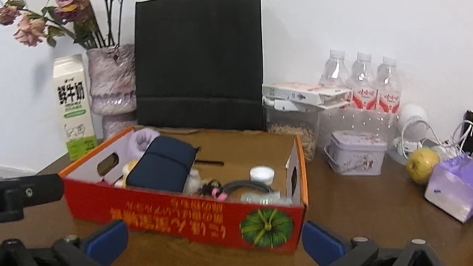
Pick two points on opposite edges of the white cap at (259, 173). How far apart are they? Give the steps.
True span ≈ 4.2 cm
Edge pixels: (249, 171), (273, 177)
Span in pixels = sqrt((273 - 249)^2 + (177 - 171)^2) = 25 px
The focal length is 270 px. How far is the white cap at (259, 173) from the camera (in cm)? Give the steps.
Depth = focal length * true span / span in pixels = 270 * 4.2 / 25 = 45.4 cm
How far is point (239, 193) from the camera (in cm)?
42.1
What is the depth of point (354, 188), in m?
0.42
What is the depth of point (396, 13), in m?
0.43
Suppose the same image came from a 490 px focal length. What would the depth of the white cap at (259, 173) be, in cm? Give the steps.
Depth = focal length * true span / span in pixels = 490 * 4.2 / 25 = 82.3 cm
